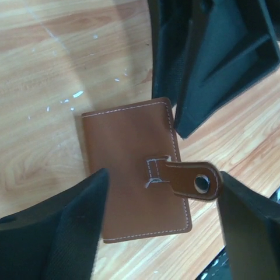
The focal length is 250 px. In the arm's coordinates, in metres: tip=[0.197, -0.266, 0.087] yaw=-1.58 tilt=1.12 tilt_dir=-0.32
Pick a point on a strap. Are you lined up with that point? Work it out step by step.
Strap: pixel (192, 180)
Spot straight below the gripper: (130, 174)
Error right in the picture ≈ 0.007 m
Error up in the picture ≈ -0.004 m
Picture right, in the arm's axes = (cos(yaw), sin(yaw)) = (cos(-1.58), sin(-1.58)) = (-0.009, -1.000)
Picture up, in the arm's axes = (-sin(yaw), cos(yaw)) = (1.000, -0.009)
Move = error right × picture right + error up × picture up = 0.007 × (-0.009, -1.000) + (-0.004) × (1.000, -0.009) = (-0.004, -0.007) m
Goal = tip + move = (0.197, -0.266) + (-0.004, -0.007) = (0.193, -0.273) m
Distance to move = √((-0.004)² + (-0.007)²) = 0.008 m
Lined up (within 0.02 m)? 0.008 < 0.02, so yes
